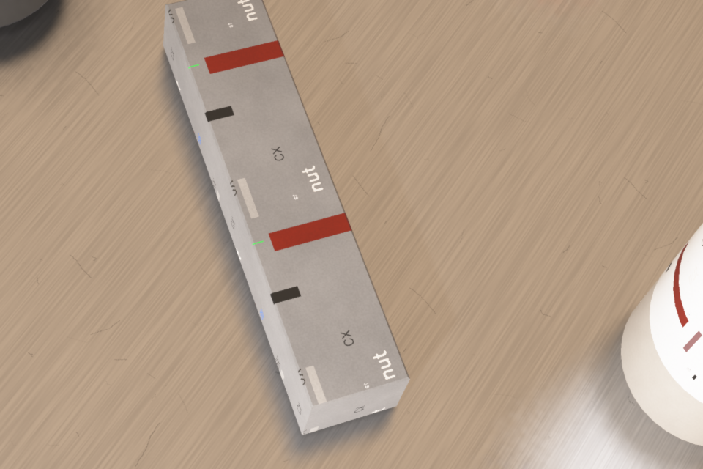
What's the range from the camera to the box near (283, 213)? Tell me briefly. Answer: Roughly 632 mm.
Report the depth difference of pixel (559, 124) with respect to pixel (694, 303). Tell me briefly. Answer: Around 127 mm deeper.
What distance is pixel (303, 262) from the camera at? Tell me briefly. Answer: 624 mm from the camera.
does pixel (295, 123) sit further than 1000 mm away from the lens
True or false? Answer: False.
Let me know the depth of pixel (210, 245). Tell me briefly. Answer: Depth: 659 mm.
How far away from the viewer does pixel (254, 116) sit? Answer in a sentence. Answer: Pixel (254, 116) sits about 648 mm away.
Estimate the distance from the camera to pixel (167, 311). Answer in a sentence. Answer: Its depth is about 644 mm.
